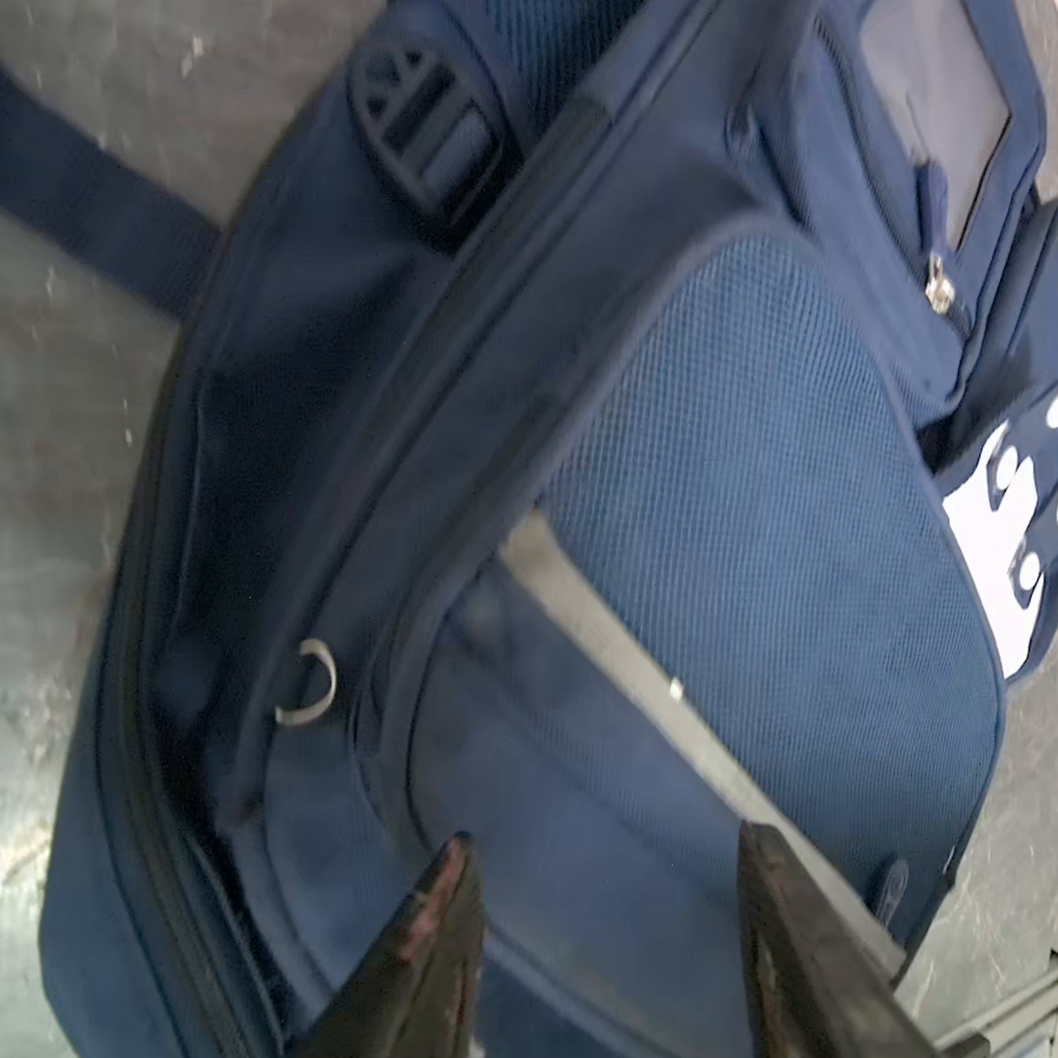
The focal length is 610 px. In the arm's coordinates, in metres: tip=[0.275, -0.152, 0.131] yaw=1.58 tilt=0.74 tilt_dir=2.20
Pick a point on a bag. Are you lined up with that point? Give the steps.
Bag: at (606, 497)
Spot straight below the gripper: (373, 681)
Gap right in the image ≈ 0.014 m
Gap up in the image ≈ 0.055 m
Image right, in the arm's axes = (cos(yaw), sin(yaw)) = (cos(1.58), sin(1.58)) = (-0.009, 1.000)
Image up, in the arm's axes = (-sin(yaw), cos(yaw)) = (-1.000, -0.009)
Move = gap right × image right + gap up × image up = 0.014 × (-0.009, 1.000) + 0.055 × (-1.000, -0.009) = (-0.055, 0.014) m
New position = tip + move = (0.275, -0.152) + (-0.055, 0.014) = (0.220, -0.138) m
Distance to move = √((-0.055)² + 0.014²) = 0.057 m
Lined up (within 0.02 m)? 0.057 ≥ 0.02, so no
